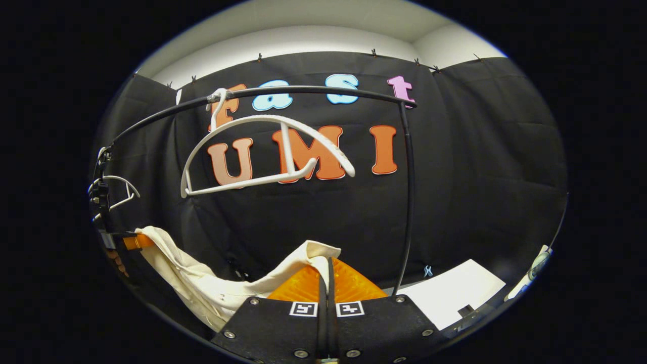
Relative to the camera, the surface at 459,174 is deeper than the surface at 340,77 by 13.8 cm.
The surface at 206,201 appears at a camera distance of 92.5 cm.
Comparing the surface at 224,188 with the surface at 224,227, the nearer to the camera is the surface at 224,188.
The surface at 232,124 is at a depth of 19.1 cm.
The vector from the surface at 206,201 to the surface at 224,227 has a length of 26.5 cm.
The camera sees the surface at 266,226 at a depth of 95.4 cm.
